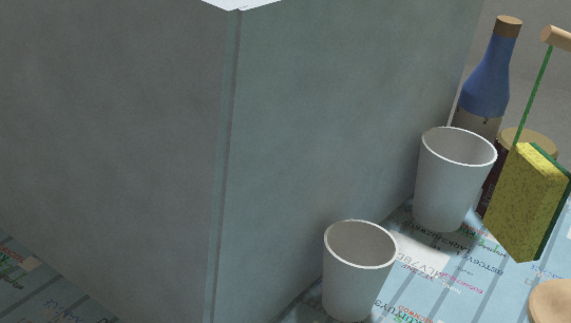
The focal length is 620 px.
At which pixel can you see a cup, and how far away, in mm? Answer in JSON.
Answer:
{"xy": [448, 178], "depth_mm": 692}

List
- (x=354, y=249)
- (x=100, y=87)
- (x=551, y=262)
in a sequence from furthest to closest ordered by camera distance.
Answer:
(x=551, y=262), (x=354, y=249), (x=100, y=87)

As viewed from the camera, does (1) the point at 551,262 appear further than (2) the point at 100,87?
Yes

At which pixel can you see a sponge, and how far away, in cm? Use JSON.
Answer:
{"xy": [527, 202], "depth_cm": 49.8}

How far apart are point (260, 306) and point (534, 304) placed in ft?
0.956

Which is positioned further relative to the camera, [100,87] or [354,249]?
[354,249]

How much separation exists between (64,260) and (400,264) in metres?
0.348

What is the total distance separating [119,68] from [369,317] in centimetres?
34.3

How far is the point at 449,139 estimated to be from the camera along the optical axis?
75.4 centimetres

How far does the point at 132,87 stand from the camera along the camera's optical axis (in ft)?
1.422

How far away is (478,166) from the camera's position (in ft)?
2.225

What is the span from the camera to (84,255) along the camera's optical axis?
1.854ft

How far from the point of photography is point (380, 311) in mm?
617

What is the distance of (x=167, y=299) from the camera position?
508mm

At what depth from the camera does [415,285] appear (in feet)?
2.154

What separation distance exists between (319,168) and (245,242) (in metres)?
0.099

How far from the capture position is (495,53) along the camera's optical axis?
2.411 ft

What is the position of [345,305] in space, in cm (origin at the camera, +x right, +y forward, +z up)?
(5.7, 58.5, -13.6)

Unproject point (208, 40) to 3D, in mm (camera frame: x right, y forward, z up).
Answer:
(-46, 373, 72)
